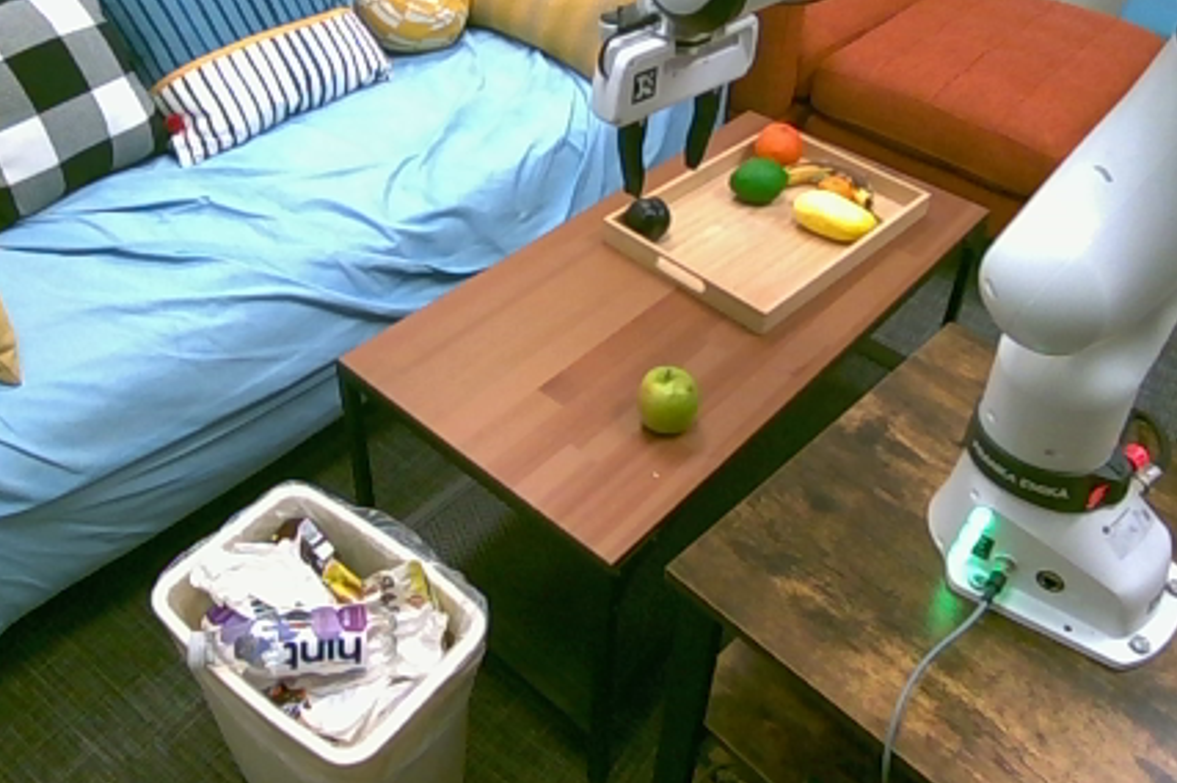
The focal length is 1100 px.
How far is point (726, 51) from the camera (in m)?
1.09
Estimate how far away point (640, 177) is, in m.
1.10
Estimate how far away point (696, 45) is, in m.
1.03
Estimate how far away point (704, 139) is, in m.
1.14
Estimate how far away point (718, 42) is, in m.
1.08
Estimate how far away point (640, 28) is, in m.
1.00
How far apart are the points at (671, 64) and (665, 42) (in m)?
0.03
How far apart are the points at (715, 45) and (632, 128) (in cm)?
11.8
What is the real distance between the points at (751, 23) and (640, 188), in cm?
19.5
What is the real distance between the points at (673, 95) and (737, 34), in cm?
9.7
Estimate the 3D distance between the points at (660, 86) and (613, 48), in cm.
7.3
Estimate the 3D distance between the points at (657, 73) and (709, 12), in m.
0.17
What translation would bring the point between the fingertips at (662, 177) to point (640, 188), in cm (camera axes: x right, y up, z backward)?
-2.6, -1.3, 3.8
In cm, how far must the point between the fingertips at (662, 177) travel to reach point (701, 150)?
5.0
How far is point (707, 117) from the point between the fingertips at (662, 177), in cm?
7.7
